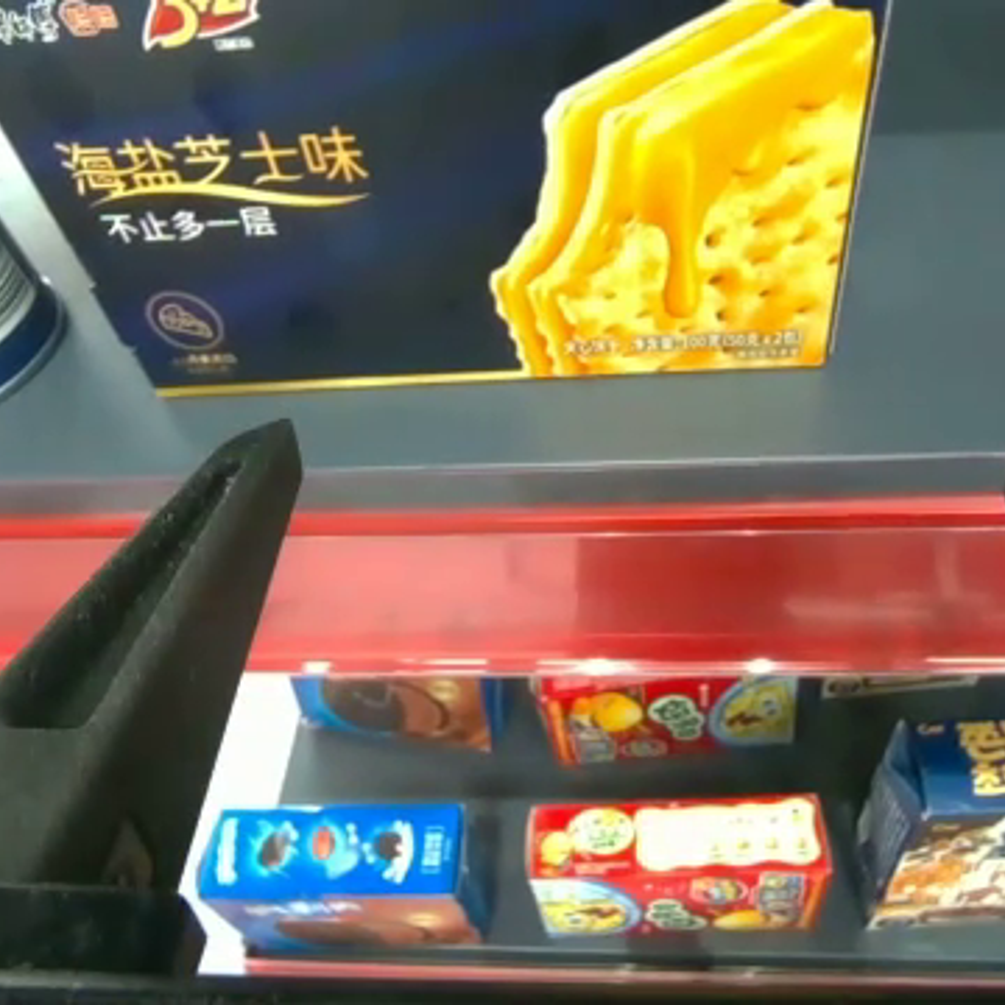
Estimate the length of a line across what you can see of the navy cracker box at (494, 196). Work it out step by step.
Actual size ≈ 16.5 cm
Edge pixels: (43, 196), (852, 196)
Size in the image = 852 − 43 = 809 px
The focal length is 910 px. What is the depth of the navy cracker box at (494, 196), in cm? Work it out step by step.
Distance from the camera = focal length × actual size ÷ size in the image = 910 × 16.5 ÷ 809 = 18.6 cm
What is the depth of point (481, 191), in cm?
17.6
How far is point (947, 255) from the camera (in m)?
0.232
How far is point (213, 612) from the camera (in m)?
0.098
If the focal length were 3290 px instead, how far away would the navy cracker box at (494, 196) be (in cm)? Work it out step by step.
Distance from the camera = focal length × actual size ÷ size in the image = 3290 × 16.5 ÷ 809 = 67.1 cm
